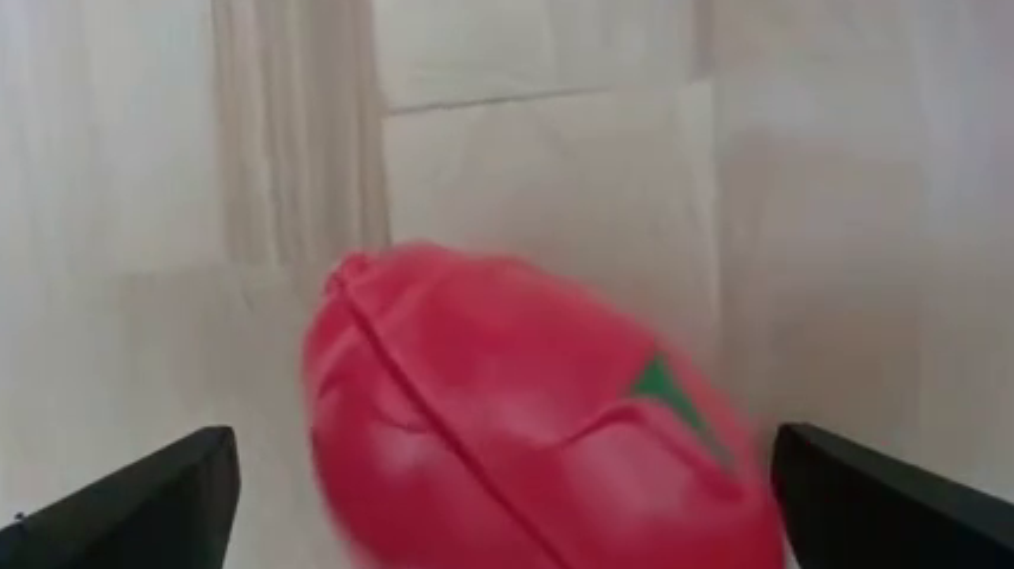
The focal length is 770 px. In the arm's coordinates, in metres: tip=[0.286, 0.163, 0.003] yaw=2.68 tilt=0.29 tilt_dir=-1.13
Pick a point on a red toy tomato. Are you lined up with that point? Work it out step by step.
Red toy tomato: pixel (546, 487)
Going straight down, the gripper lands at: (502, 457)
Error right in the image: about 0.009 m
Error up in the image: about 0.009 m, after correcting for the viewing angle (in raw pixels, the point is below the landing spot)
Image right, in the arm's axes = (cos(yaw), sin(yaw)) = (cos(2.68), sin(2.68)) = (-0.895, 0.445)
Image up, in the arm's axes = (-sin(yaw), cos(yaw)) = (-0.445, -0.895)
Move = error right * image right + error up * image up = 0.009 * (-0.895, 0.445) + 0.009 * (-0.445, -0.895) = (-0.012, -0.004) m
New position = tip + move = (0.286, 0.163) + (-0.012, -0.004) = (0.274, 0.159) m
Length of the move = sqrt((-0.012)^2 + (-0.004)^2) = 0.013 m
Lined up (within 0.02 m)? 0.013 < 0.02, so yes
